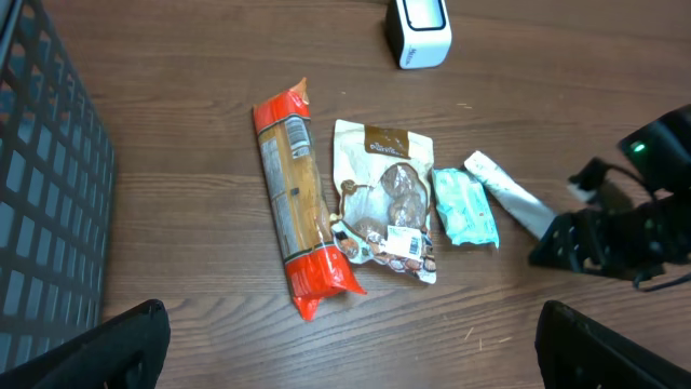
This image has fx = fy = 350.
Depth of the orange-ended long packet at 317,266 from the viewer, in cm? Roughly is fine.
39 centimetres
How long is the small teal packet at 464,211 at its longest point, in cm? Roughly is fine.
11 centimetres
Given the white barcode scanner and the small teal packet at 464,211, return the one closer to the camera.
The small teal packet
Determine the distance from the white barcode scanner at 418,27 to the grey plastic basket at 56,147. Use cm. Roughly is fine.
51 centimetres
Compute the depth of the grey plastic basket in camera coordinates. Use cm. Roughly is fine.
27 centimetres
